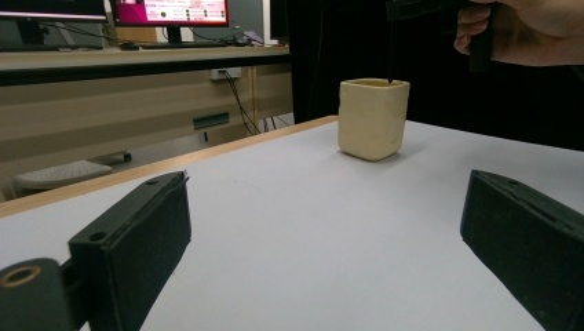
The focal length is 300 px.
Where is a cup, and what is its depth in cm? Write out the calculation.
Pixel: (373, 98)
Endpoints: (339, 117), (404, 122)
Size in pixels = √((404 − 339)² + (122 − 117)²) = 65 px
Physical size ≈ 9.4 cm
Depth = focal length × physical size / size in pixels = 300 × 9.4 / 65 = 43.4 cm
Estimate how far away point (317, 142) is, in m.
0.53
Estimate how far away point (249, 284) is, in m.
0.23
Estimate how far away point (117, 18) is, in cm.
148.0
